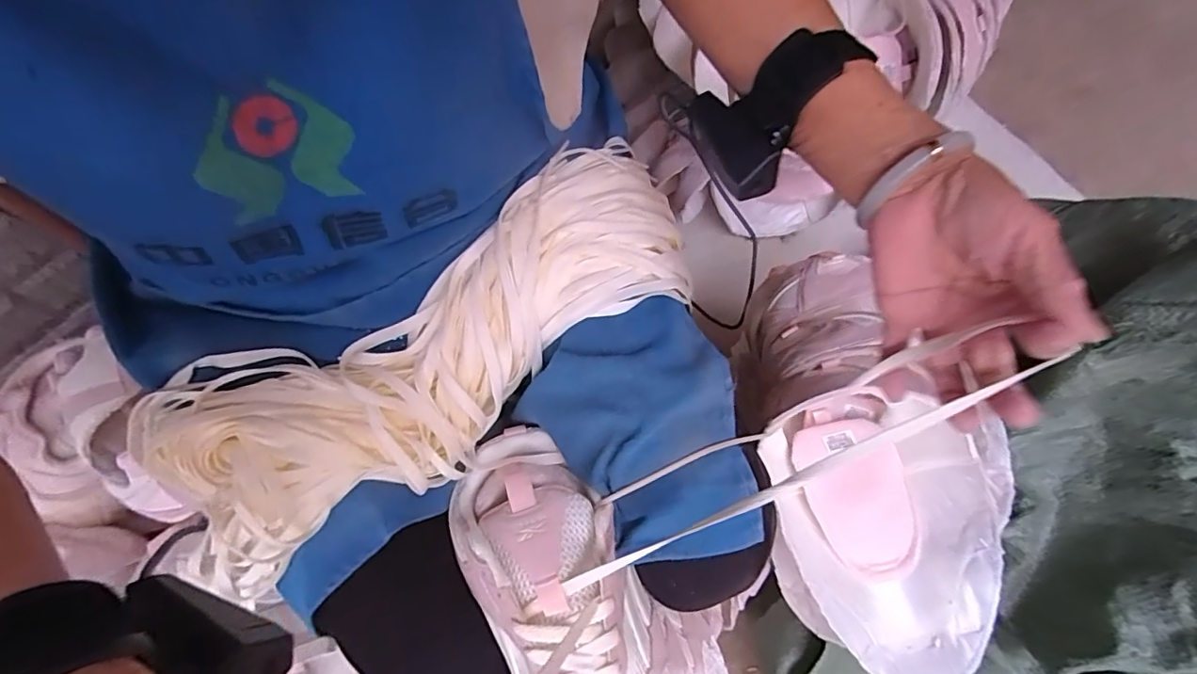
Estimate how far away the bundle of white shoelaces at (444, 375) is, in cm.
35.2
